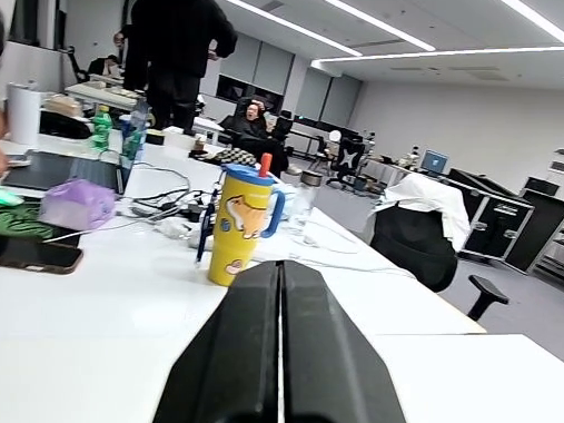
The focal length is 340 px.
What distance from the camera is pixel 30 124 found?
1.05 meters

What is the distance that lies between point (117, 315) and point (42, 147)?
0.86 metres

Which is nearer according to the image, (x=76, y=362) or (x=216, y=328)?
(x=216, y=328)

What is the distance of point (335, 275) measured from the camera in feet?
2.52

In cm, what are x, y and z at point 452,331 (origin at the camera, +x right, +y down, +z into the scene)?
(34.2, 24.1, 66.3)

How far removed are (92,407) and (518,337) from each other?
0.83 meters

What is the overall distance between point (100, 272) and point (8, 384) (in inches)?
9.20

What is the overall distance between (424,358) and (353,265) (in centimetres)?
33.6

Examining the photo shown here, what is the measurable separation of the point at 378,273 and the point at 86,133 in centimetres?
120.3

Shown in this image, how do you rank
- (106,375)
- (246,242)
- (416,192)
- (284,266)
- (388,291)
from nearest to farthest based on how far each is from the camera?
1. (284,266)
2. (106,375)
3. (246,242)
4. (388,291)
5. (416,192)

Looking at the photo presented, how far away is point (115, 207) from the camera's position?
72.8 cm

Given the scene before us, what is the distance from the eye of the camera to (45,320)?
39.1cm

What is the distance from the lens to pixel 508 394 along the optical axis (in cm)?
51.2

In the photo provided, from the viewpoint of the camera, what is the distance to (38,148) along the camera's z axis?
1023 millimetres

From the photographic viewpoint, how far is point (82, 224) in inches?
24.30

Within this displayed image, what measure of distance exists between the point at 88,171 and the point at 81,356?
0.70 m

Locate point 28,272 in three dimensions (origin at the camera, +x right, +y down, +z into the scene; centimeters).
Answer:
(-36.4, 8.7, 47.0)

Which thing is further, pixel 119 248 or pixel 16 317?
pixel 119 248

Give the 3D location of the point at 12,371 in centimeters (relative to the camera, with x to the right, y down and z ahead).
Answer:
(-26.6, 15.7, 31.2)

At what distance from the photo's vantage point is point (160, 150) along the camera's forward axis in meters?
1.54

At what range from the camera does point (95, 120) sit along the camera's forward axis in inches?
48.14

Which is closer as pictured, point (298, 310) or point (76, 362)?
point (298, 310)

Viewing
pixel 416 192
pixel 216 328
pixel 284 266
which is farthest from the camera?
pixel 416 192
